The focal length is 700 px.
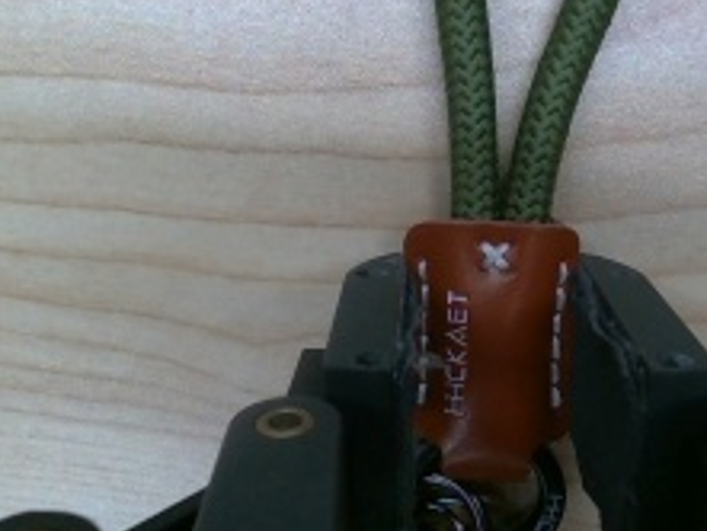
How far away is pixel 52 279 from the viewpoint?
0.116 m

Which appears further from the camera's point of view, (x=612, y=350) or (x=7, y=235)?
(x=7, y=235)

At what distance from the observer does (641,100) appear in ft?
0.328

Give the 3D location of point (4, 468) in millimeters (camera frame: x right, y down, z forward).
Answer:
(-57, 34, 122)

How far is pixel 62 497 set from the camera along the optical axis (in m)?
0.122

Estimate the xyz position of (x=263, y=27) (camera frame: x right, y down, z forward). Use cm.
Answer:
(-1.3, -3.5, 10.5)

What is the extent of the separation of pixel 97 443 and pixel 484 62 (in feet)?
0.284

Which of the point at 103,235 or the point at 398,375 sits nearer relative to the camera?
the point at 398,375

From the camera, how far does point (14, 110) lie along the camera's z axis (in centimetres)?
11.2

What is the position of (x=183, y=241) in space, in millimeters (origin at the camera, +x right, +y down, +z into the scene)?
(-26, -4, 112)

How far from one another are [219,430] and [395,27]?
69mm

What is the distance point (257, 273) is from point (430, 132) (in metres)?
0.035

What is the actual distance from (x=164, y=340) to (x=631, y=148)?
0.079 metres

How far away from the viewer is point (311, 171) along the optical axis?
108 mm

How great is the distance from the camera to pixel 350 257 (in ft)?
0.358

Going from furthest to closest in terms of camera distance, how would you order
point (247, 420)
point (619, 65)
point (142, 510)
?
1. point (142, 510)
2. point (619, 65)
3. point (247, 420)

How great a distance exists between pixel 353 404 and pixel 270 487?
14 mm

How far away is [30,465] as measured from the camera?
12.1 cm

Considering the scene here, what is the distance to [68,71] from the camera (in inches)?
4.33

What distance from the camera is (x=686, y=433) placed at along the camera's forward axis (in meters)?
0.069

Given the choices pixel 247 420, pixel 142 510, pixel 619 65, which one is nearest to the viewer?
pixel 247 420

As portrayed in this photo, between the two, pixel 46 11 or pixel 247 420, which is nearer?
pixel 247 420
